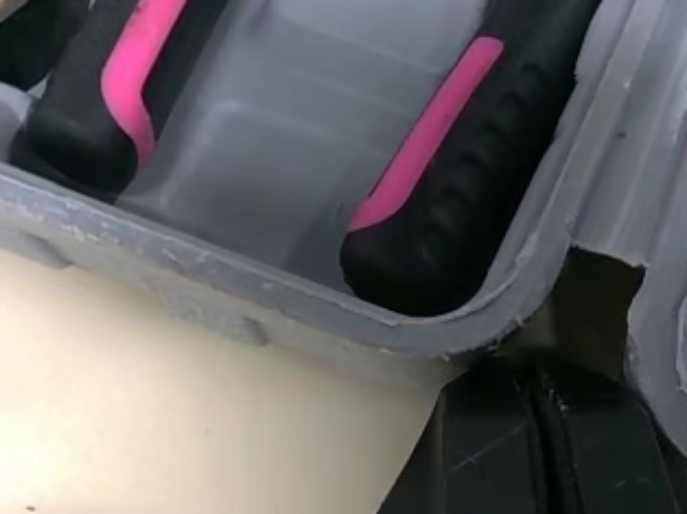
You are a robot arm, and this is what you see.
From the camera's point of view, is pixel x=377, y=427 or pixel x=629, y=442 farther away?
pixel x=377, y=427
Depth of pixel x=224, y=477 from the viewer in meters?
roughly 0.096 m
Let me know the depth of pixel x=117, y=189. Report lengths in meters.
roughly 0.103 m
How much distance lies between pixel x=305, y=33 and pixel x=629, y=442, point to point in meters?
roughly 0.063 m
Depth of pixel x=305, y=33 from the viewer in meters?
roughly 0.108 m
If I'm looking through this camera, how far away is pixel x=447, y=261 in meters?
roughly 0.088 m
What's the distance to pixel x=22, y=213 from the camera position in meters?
roughly 0.096 m
